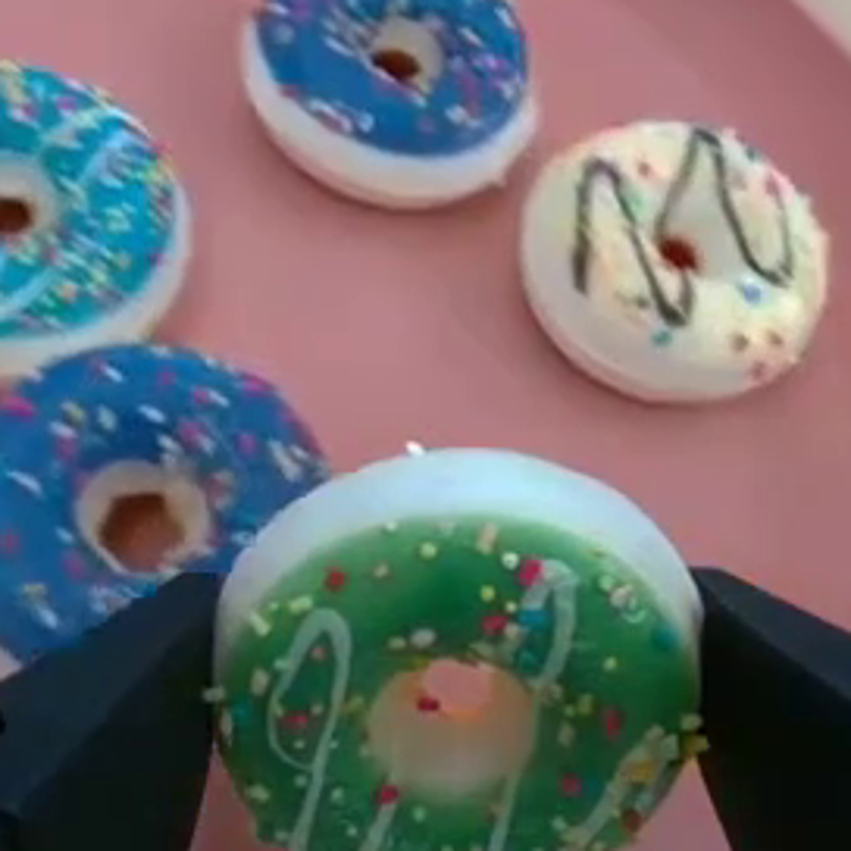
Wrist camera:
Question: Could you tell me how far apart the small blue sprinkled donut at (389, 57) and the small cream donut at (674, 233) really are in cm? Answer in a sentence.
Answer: I'd say 5.3 centimeters.

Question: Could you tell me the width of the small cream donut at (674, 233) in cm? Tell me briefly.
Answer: Maybe 4.7 centimeters.

